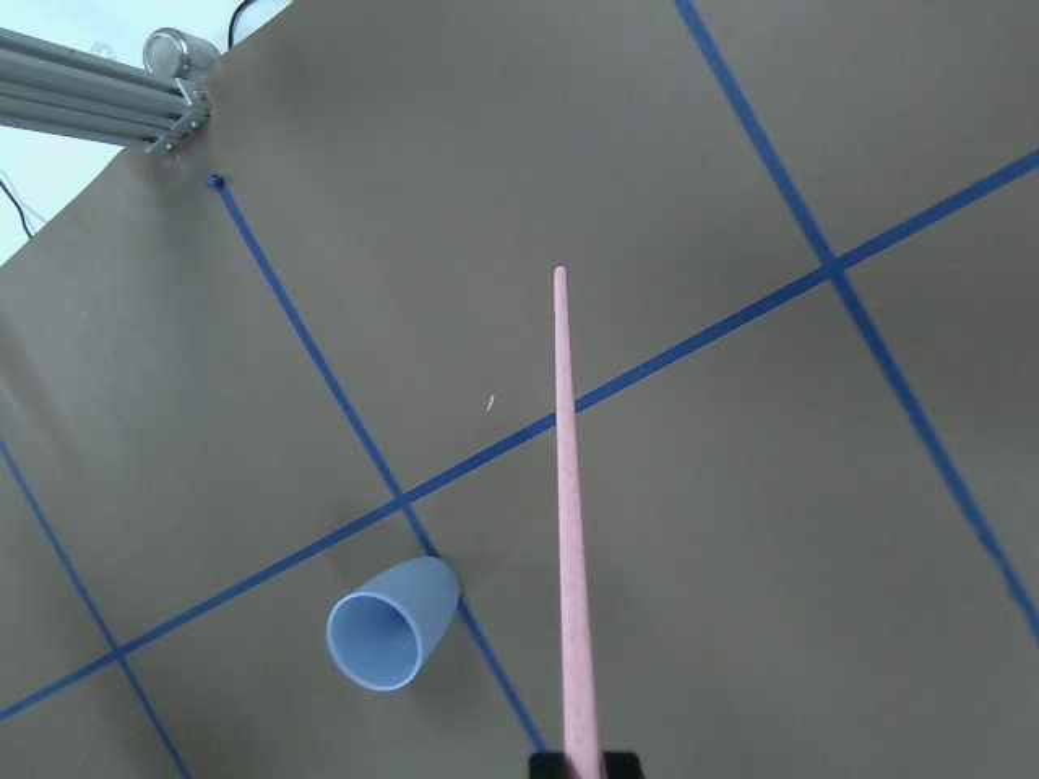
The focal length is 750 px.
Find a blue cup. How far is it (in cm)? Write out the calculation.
Position in the image: (387, 625)
Edge pixels: (343, 672), (448, 567)
Span in the image = √((448 - 343)² + (672 - 567)²) = 148 px
Actual span ≈ 11.7 cm
Distance from the camera = focal length × actual span / span in the image = 750 × 11.7 / 148 = 59.3 cm
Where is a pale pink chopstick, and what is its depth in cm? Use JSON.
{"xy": [578, 682], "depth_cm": 16.2}
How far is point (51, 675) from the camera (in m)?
0.843
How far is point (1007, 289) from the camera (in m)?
0.487
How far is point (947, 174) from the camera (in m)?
0.487
